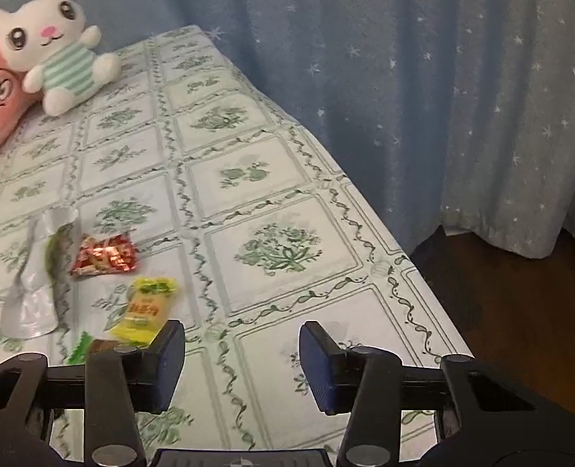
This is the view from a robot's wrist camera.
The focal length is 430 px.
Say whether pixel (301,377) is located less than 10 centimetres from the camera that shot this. no
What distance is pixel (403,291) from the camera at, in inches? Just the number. 9.3
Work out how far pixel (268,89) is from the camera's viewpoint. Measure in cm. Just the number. 81.2
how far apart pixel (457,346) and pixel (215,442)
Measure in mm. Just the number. 129
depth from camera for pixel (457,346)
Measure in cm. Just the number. 20.6
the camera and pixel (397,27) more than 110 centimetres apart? no
